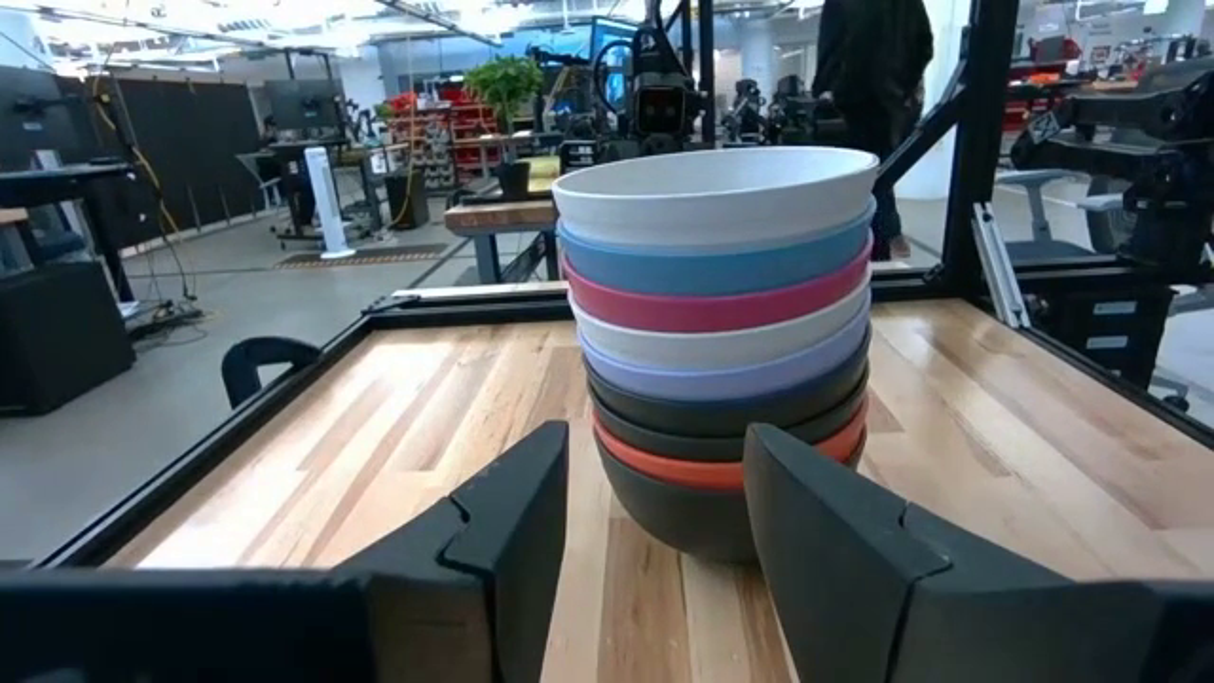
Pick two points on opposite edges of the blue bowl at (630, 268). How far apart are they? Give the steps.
True size ≈ 12.4 cm
Edges: (574, 267), (863, 243)
Size in the image = √((863 − 574)² + (267 − 243)²) = 290 px
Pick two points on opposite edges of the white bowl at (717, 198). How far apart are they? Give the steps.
True size ≈ 13.2 cm
Edges: (557, 209), (872, 189)
Size in the image = √((872 − 557)² + (209 − 189)²) = 316 px
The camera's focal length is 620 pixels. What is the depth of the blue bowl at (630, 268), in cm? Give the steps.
Distance = focal length × true size / size in the image = 620 × 12.4 / 290 = 26.5 cm
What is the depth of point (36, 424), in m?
2.732
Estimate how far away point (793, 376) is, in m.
0.267
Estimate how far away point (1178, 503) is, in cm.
36.6
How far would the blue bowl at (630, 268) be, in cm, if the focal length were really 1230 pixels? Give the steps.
Distance = focal length × true size / size in the image = 1230 × 12.4 / 290 = 52.6 cm
